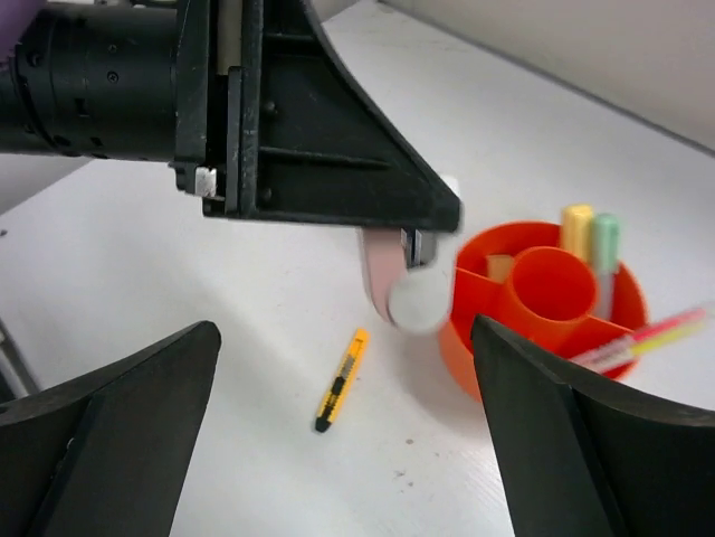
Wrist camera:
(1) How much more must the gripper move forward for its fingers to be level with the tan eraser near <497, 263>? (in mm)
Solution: 175 mm.
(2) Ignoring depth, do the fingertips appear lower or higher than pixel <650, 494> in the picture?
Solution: The fingertips are higher in the picture.
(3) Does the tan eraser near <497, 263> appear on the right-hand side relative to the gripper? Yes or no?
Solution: Yes
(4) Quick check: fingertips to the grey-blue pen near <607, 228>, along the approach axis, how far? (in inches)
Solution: That'd be 5.9 in.
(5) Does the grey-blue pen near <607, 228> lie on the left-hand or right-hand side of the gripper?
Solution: Hmm, right.
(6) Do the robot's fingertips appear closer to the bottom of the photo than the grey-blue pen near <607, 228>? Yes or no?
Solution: Yes.
